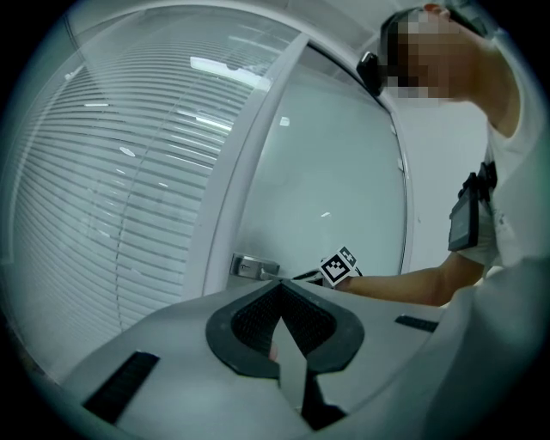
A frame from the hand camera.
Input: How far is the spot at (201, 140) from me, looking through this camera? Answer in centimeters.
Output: 20.5
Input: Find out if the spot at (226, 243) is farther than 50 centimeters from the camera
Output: nope
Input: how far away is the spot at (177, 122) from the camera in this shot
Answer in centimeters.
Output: 18.5
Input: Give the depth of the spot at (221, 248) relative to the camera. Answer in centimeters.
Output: 21.1
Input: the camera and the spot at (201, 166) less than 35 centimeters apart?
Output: yep
